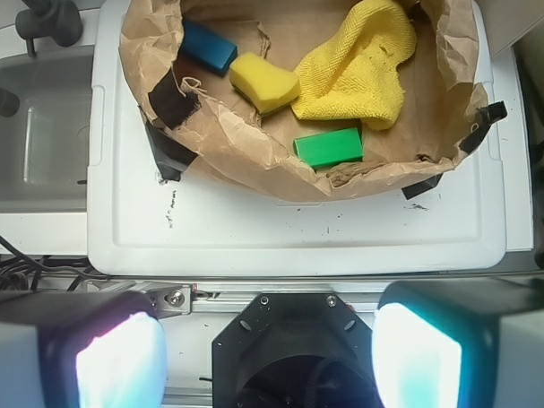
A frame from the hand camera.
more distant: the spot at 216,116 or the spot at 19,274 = The spot at 19,274.
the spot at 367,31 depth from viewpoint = 0.260 m.
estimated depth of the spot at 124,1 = 0.295 m.
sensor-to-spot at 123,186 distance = 0.285 m.
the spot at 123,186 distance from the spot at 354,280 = 0.243 m.
